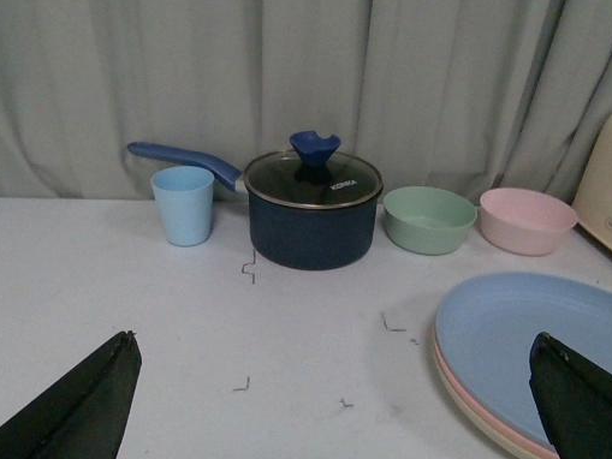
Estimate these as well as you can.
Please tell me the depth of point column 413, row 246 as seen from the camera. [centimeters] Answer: ~61.3 cm
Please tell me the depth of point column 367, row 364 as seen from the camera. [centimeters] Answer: ~44.3 cm
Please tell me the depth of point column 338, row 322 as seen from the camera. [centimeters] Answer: ~49.5 cm
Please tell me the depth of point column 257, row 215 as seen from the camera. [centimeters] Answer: ~56.2 cm
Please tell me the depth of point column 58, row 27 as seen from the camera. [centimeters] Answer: ~53.6 cm
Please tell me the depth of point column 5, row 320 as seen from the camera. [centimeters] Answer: ~47.5 cm
